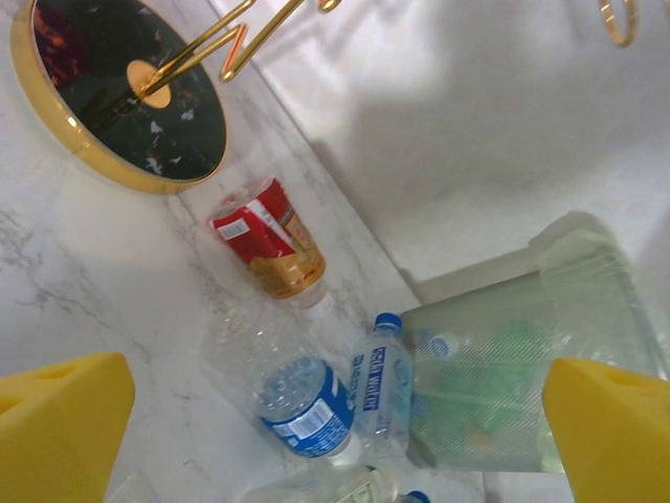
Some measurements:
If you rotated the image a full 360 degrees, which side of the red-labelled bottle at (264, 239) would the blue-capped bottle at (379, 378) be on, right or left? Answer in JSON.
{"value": "right"}

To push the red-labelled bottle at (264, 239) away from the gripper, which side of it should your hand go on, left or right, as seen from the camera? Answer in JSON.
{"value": "right"}

